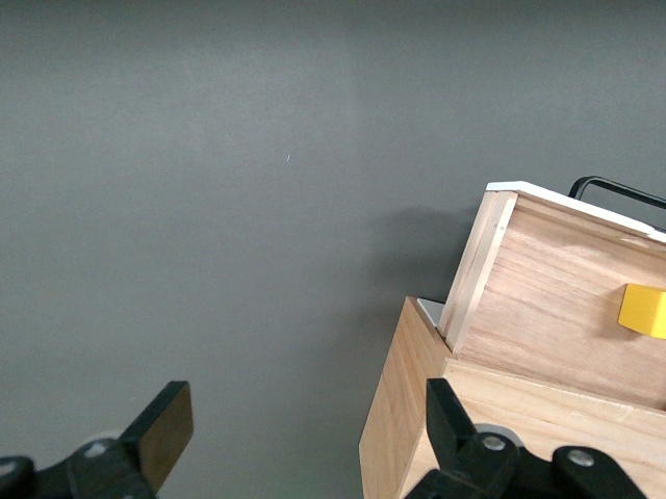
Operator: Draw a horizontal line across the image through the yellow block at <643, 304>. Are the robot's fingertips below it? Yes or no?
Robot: Yes
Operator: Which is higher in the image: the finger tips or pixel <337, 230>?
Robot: Pixel <337, 230>
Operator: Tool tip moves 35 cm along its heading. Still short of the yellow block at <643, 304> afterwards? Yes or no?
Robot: no
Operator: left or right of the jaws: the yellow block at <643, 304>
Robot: Right!
